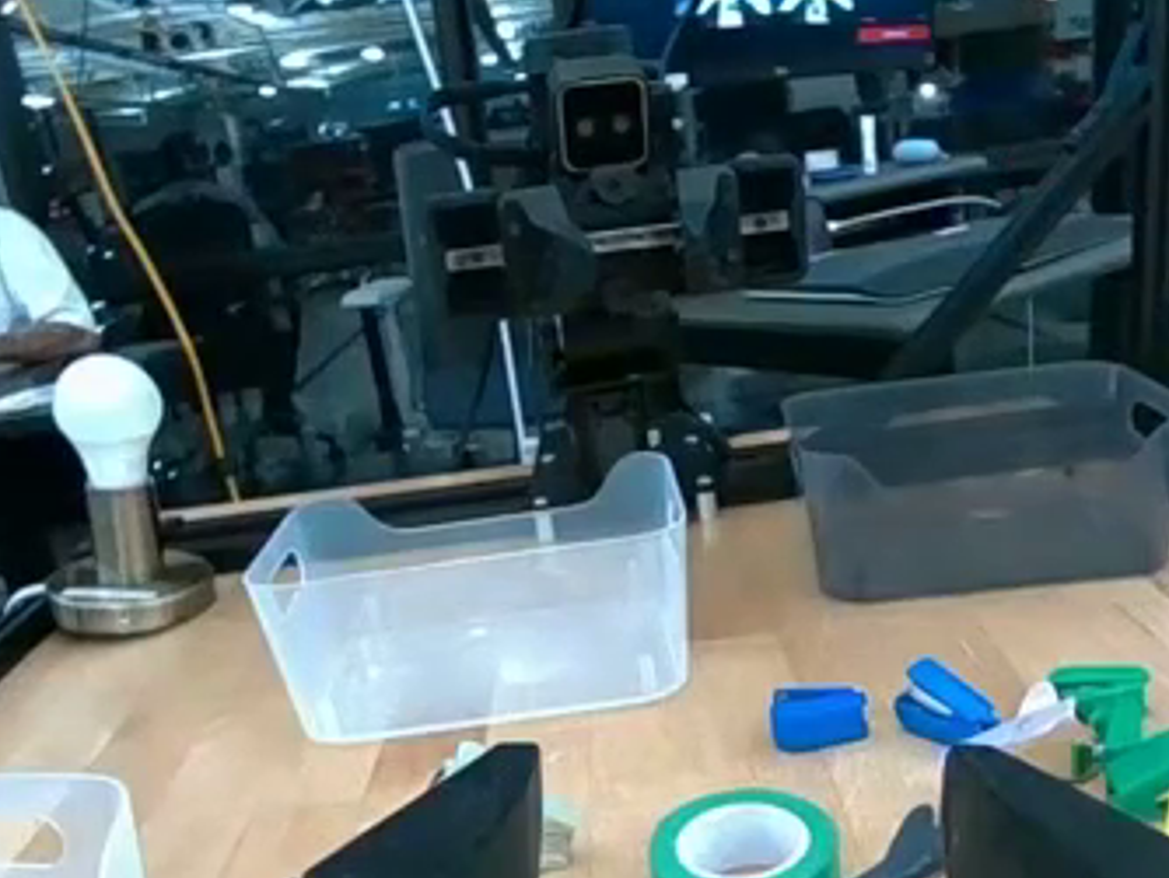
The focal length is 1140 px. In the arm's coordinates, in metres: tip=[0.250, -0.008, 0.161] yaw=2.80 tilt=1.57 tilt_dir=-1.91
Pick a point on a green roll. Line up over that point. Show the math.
Green roll: at (750, 872)
Spot straight below the gripper: below the picture
Gap right in the picture ~ 0.010 m
Gap up in the picture ~ 0.222 m
Picture right, in the arm's axes = (cos(yaw), sin(yaw)) = (cos(2.80), sin(2.80)) = (-0.942, 0.335)
Picture up, in the arm's axes = (-sin(yaw), cos(yaw)) = (-0.335, -0.942)
Move = gap right * picture right + gap up * picture up = 0.010 * (-0.942, 0.335) + 0.222 * (-0.335, -0.942) = (-0.084, -0.206) m
New position = tip + move = (0.250, -0.008) + (-0.084, -0.206) = (0.166, -0.214) m
Distance to move = sqrt((-0.084)**2 + (-0.206)**2) = 0.222 m
Lined up before moving (within 0.02 m)? 0.222 >= 0.02, so no
